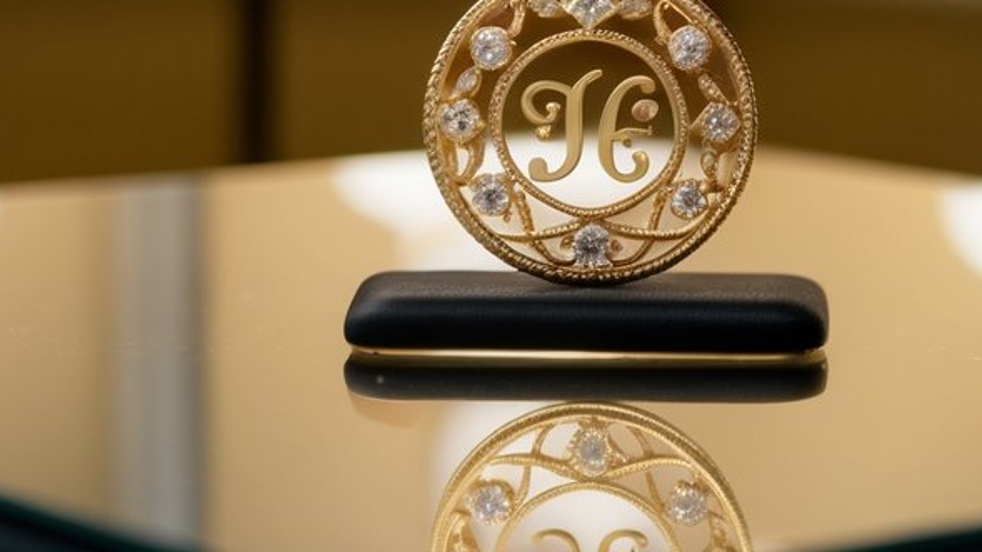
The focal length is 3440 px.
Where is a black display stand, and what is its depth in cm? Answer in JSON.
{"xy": [592, 316], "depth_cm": 44.5}
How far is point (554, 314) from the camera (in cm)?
44.6
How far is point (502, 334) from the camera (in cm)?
44.4
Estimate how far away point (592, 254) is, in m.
0.466
